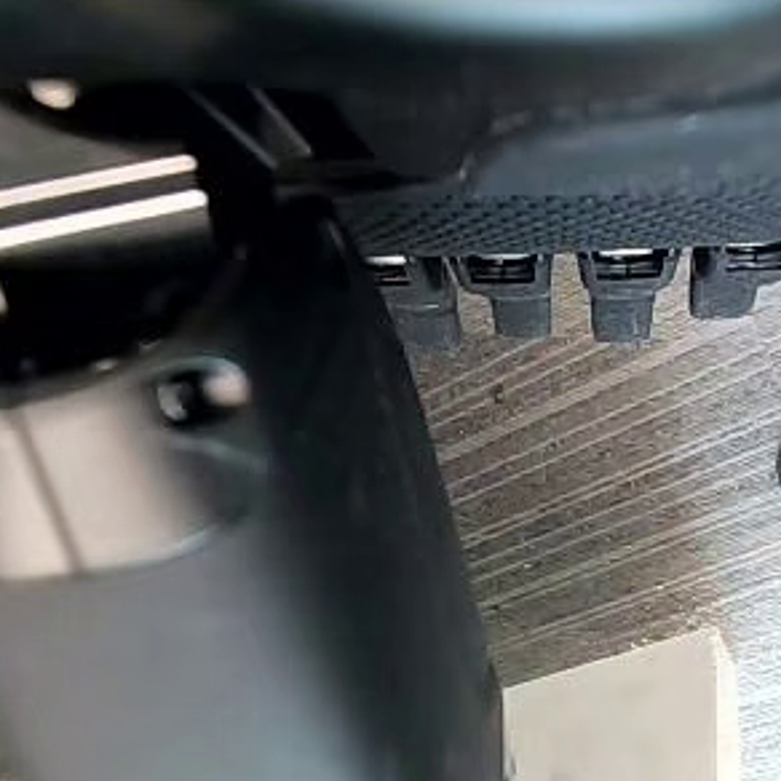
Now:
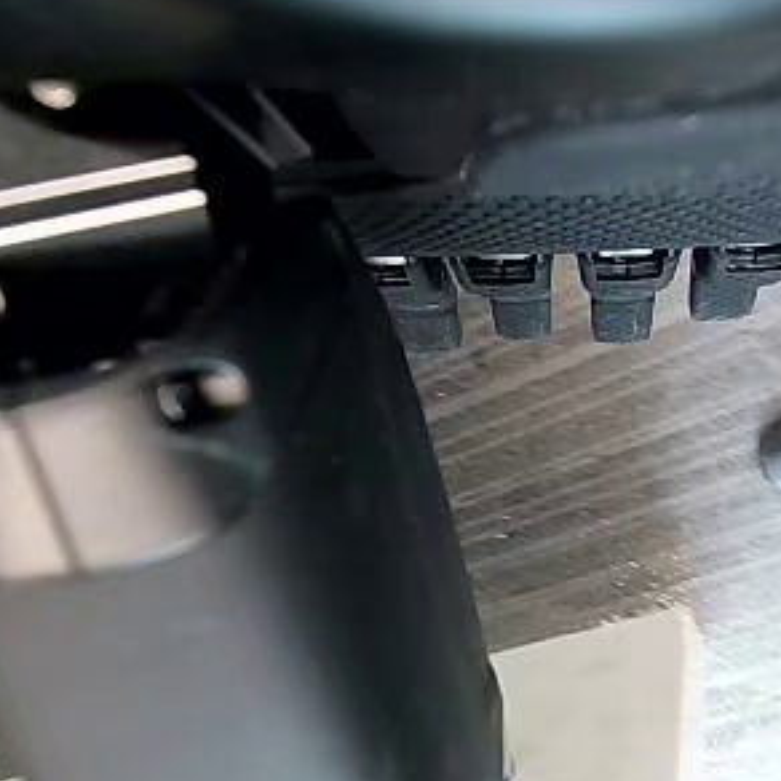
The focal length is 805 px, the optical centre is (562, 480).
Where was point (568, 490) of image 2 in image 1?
[591, 517]
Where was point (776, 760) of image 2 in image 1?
out of view
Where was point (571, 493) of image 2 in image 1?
[593, 520]
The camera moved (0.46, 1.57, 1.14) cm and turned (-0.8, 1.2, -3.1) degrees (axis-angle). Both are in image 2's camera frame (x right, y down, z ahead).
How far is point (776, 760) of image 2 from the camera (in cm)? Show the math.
Match in image 1: out of view, so can't triangulate
Depth ≈ 82.8 cm
